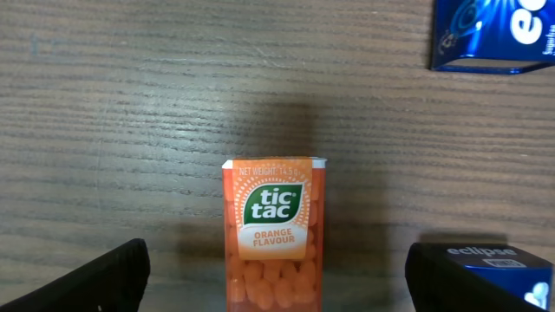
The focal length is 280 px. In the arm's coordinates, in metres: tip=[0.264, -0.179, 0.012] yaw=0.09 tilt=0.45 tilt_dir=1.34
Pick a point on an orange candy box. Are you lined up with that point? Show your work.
Orange candy box: at (276, 238)
Spot straight below the gripper: (270, 254)
Offset right in the picture ≈ 0.002 m
Offset up in the picture ≈ 0.006 m
Picture right, in the arm's axes = (cos(yaw), sin(yaw)) = (cos(0.09), sin(0.09)) = (0.996, 0.090)
Picture up, in the arm's axes = (-sin(yaw), cos(yaw)) = (-0.090, 0.996)
Move = offset right * picture right + offset up * picture up = 0.002 * (0.996, 0.090) + 0.006 * (-0.090, 0.996) = (0.001, 0.006) m
Target = tip + move = (0.264, -0.179) + (0.001, 0.006) = (0.265, -0.173) m
Length of the move = sqrt(0.001^2 + 0.006^2) = 0.006 m
Lined up (within 0.02 m)? 0.006 < 0.02, so yes
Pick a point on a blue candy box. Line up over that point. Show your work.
Blue candy box: at (494, 261)
Spot straight below the gripper: (270, 254)
Offset right in the picture ≈ 0.083 m
Offset up in the picture ≈ -0.002 m
Picture right, in the arm's axes = (cos(yaw), sin(yaw)) = (cos(0.09), sin(0.09)) = (0.996, 0.090)
Picture up, in the arm's axes = (-sin(yaw), cos(yaw)) = (-0.090, 0.996)
Move = offset right * picture right + offset up * picture up = 0.083 * (0.996, 0.090) + (-0.002) * (-0.090, 0.996) = (0.083, 0.005) m
Target = tip + move = (0.264, -0.179) + (0.083, 0.005) = (0.347, -0.174) m
Length of the move = sqrt(0.083^2 + 0.005^2) = 0.083 m
Lined up before moving (within 0.02 m)? 0.083 >= 0.02, so no
